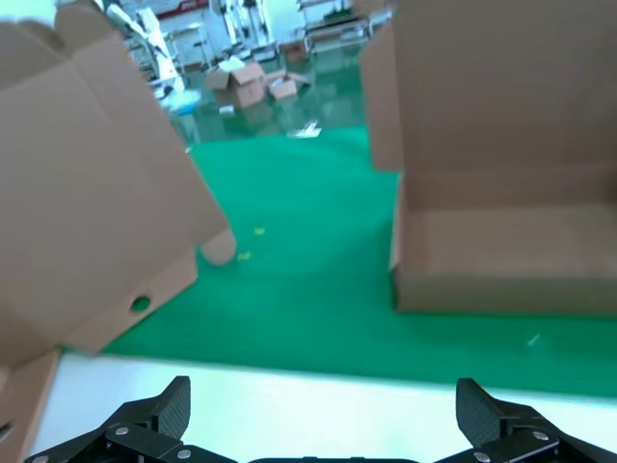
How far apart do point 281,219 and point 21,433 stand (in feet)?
1.217

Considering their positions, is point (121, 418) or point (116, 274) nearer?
point (121, 418)

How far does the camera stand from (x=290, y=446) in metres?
0.265

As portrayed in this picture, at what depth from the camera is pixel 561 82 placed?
337 millimetres

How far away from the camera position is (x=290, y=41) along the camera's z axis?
430.9cm

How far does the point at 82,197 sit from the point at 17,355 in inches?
7.26

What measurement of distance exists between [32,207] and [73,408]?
0.179m

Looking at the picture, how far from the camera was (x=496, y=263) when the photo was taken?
0.374m

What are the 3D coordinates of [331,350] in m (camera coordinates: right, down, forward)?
(0.018, 0.103, 0.334)

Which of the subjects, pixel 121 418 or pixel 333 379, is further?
pixel 333 379

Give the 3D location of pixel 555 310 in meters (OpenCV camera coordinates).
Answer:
(0.204, 0.064, 0.311)

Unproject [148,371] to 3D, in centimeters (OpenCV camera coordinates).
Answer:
(-15.1, 12.9, 35.1)

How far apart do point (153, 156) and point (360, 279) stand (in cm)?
23.8

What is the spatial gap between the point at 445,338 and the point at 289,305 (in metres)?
0.157

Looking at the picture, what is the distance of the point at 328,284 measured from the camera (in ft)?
1.362

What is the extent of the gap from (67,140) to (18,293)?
0.138 m

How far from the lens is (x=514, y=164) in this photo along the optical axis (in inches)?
15.61

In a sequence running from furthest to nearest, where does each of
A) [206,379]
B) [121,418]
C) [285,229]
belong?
[285,229] > [206,379] > [121,418]

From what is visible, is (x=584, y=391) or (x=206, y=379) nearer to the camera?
(x=584, y=391)

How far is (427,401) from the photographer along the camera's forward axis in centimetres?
27.5

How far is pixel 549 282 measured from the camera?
0.290m

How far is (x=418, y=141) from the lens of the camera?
1.306ft

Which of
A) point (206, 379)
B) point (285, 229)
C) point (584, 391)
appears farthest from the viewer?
point (285, 229)
